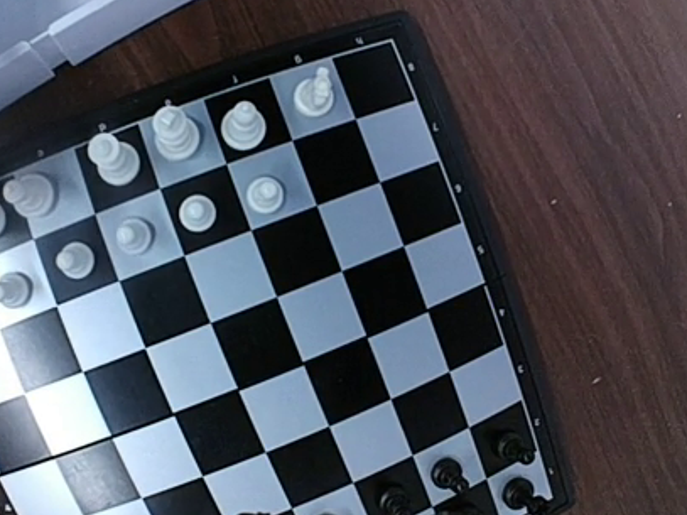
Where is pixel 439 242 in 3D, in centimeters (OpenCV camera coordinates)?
(4.5, -0.7, 26.9)

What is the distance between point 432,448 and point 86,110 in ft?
0.745

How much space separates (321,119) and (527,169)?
11.8cm

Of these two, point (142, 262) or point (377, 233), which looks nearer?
point (142, 262)

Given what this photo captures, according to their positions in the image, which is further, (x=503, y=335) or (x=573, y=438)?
(x=573, y=438)

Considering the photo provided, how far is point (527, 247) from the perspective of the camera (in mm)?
296

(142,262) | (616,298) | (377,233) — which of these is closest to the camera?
(142,262)

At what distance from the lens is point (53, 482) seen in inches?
9.05

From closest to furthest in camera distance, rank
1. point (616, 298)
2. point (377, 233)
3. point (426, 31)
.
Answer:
point (377, 233) < point (426, 31) < point (616, 298)

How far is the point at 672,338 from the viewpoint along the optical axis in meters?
0.319

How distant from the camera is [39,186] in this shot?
22.6 centimetres

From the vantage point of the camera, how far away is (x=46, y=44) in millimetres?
216

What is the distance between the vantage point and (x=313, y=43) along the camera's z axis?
10.11 inches

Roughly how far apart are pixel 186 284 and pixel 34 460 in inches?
4.42

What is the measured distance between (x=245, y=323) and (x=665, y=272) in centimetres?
25.3

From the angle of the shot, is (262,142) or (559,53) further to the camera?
(559,53)

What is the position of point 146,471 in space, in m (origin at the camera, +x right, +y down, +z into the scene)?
(-0.090, 0.098, 0.239)

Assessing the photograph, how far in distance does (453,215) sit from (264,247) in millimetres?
91

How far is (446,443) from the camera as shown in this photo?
26.9 cm

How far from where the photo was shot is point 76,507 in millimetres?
232

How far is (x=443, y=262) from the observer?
0.883 feet

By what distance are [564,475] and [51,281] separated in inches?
10.94

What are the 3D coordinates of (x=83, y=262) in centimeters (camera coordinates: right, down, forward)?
(-11.2, 0.3, 23.0)
